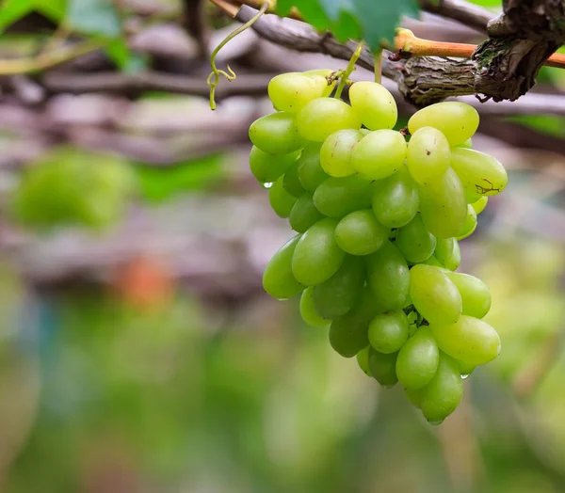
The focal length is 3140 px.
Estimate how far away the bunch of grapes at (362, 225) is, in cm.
126.2
